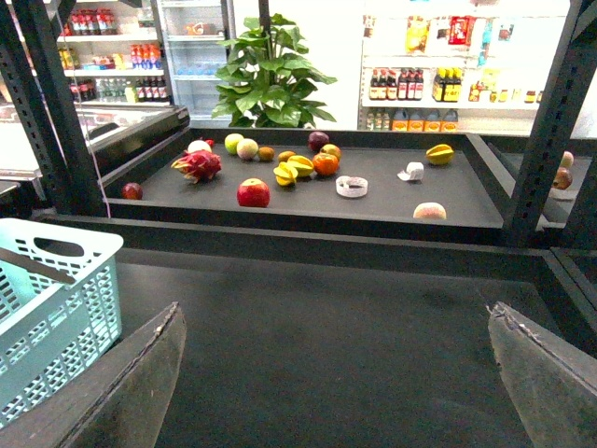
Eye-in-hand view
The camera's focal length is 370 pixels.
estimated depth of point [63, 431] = 6.1 cm
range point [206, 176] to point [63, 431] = 124.2 cm
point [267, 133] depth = 157.4 cm
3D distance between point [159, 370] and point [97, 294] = 55.4 cm
